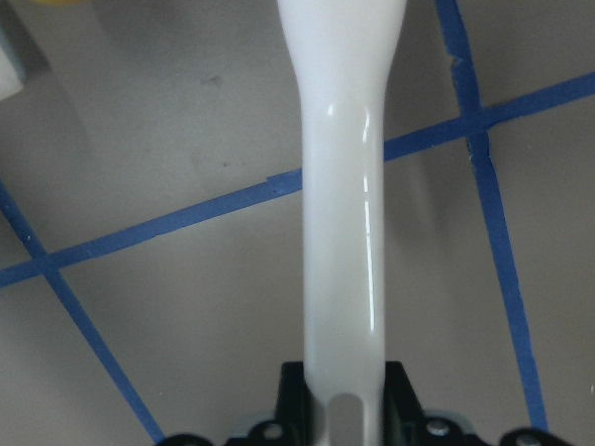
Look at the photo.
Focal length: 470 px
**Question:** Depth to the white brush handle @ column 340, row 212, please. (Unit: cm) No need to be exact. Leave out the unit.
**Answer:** 13

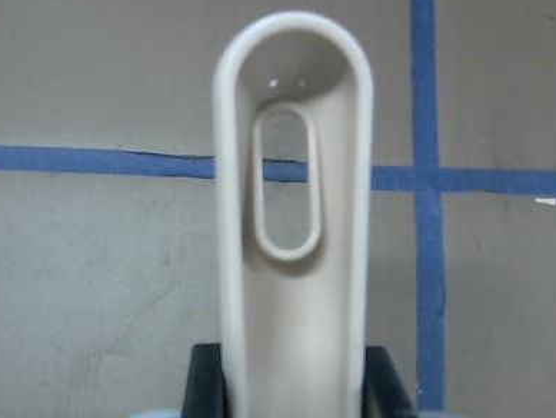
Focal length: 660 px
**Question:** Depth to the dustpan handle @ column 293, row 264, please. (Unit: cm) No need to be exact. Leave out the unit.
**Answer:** 16

